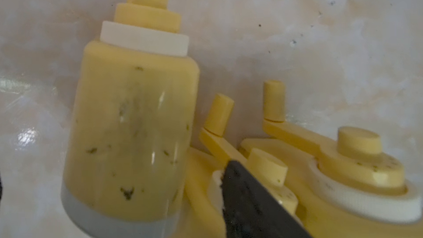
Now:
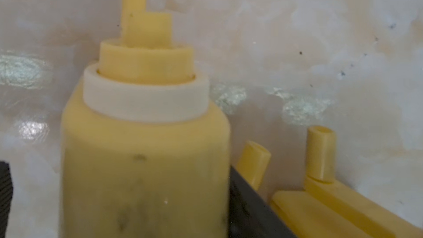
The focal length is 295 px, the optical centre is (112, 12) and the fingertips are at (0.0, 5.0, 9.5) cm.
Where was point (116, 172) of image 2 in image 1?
[121, 77]
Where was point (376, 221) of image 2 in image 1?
[308, 139]
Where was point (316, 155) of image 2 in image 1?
[269, 101]
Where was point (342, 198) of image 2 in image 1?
[288, 130]
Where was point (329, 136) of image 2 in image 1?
[279, 85]
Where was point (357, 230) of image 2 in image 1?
[297, 150]
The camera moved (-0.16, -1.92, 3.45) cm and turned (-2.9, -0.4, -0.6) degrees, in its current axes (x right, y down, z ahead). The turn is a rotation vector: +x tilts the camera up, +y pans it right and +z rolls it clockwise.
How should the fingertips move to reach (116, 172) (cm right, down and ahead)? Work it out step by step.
Match in image 1: (121, 77)
Lens distortion: small
With the camera's turn undone = (121, 77) rotated by (2.9, 0.4, 0.6) degrees = (122, 62)
Disparity in y = 62 - 172 = -110 px
Pixels from centre = 62 - 12 = 50 px
Depth = (focal length * move down - pixels from centre * move ahead) / disparity = (295 * (-1.92) - 50 * 3.45) / (-110) = (-566.4 - 172.5) / (-110) = -738.9 / (-110) = 6.7 cm
Right of the camera ≈ 0.1 cm
Down from the camera ≈ 3.4 cm
From the fingertips = (right, down, depth) - fingertips = (0.1, 3.4, 6.7) - (0.0, 5.0, 9.5) = (0.1, -1.6, -2.8) cm
If I closed now, would that point be between the fingertips? no
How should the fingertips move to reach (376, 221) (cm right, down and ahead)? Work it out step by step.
Match in image 1: (308, 139)
Lens distortion: small
With the camera's turn undone = (308, 139) rotated by (2.9, 0.4, 0.6) degrees = (306, 124)
Disparity in y = 124 - 221 = -97 px
Pixels from centre = 124 - 12 = 112 px
Depth = (focal length * move down - pixels from centre * move ahead) / disparity = (295 * (-1.92) - 112 * 3.45) / (-97) = (-566.4 - 386.4) / (-97) = -952.8 / (-97) = 9.8 cm
Right of the camera ≈ 8.8 cm
Down from the camera ≈ 6.5 cm
From the fingertips = (right, down, depth) - fingertips = (8.8, 6.5, 9.8) - (0.0, 5.0, 9.5) = (8.8, 1.5, 0.3) cm
If I closed now, would that point be between the fingertips? no
